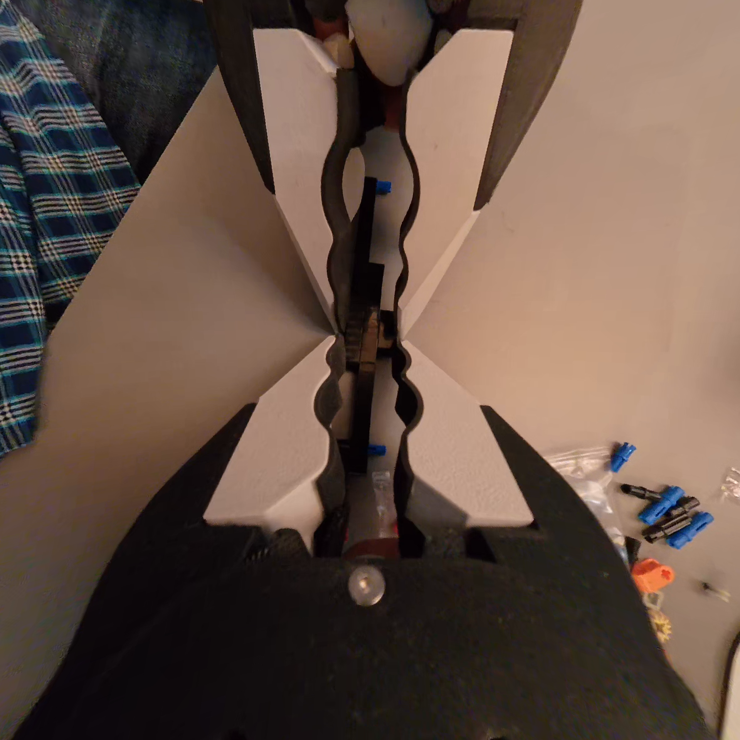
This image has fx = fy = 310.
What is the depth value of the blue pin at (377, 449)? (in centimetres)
14.5 centimetres

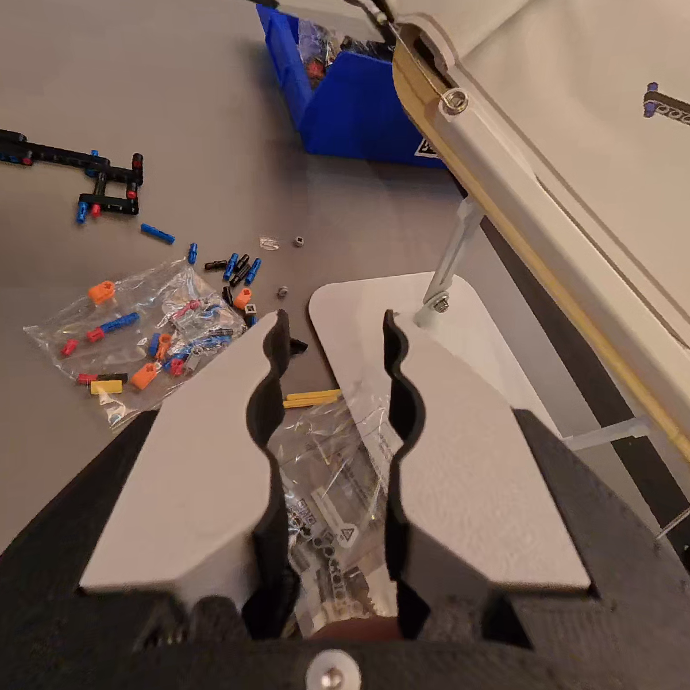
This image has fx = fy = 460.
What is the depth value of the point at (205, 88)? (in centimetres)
45.0 centimetres

